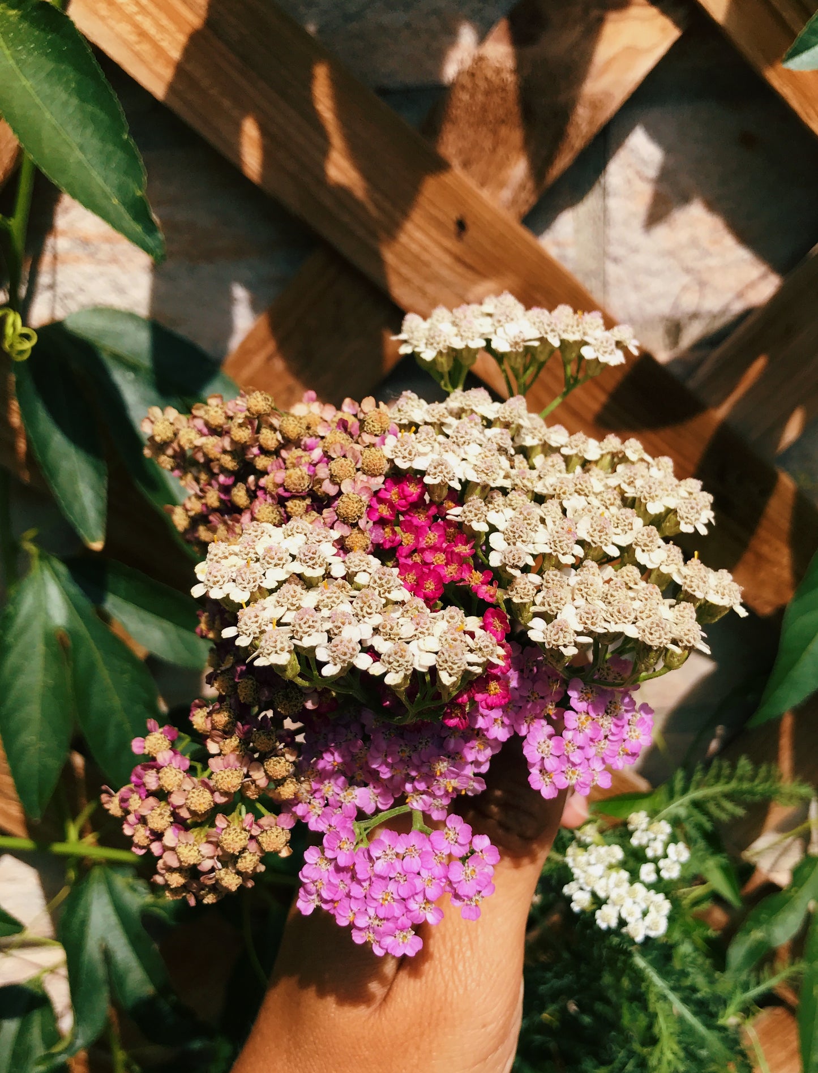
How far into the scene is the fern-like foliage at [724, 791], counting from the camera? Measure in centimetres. 32.3 centimetres.
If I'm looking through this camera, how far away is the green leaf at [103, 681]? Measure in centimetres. 29.4 centimetres.
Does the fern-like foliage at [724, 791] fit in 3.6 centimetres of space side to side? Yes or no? Yes.
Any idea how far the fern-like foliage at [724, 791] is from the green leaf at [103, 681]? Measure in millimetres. 198 millimetres.
